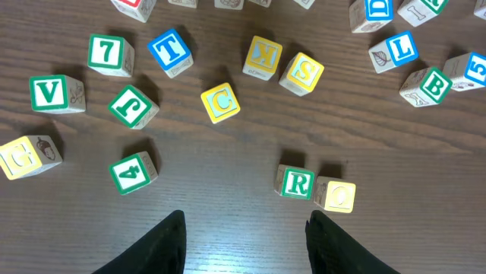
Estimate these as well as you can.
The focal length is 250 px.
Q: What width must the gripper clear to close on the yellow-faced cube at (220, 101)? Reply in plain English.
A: The yellow-faced cube at (220, 101): about 1.2in.
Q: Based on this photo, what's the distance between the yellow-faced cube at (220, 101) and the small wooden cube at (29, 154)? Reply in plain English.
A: Roughly 6.9in.
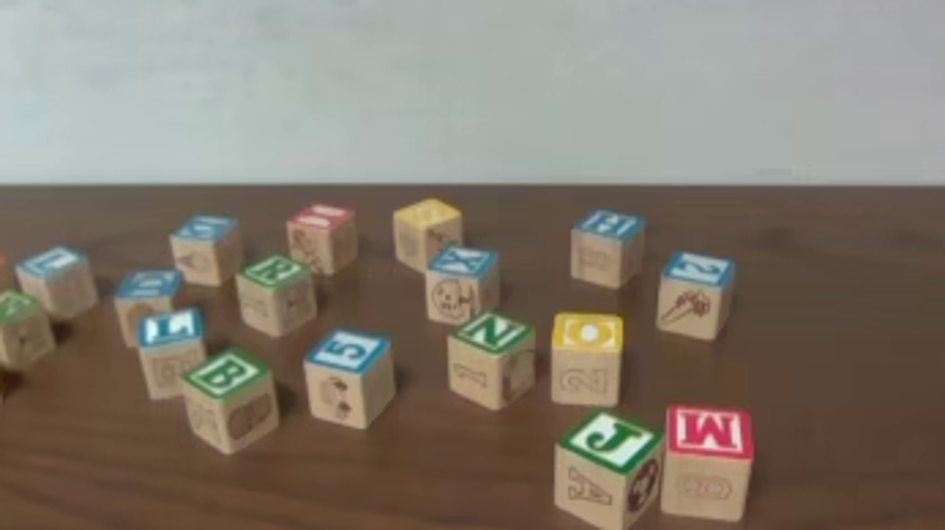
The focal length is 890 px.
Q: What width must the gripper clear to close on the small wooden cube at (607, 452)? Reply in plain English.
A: The small wooden cube at (607, 452): about 1.6in.
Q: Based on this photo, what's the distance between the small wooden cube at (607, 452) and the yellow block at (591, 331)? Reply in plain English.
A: Roughly 3.2in.
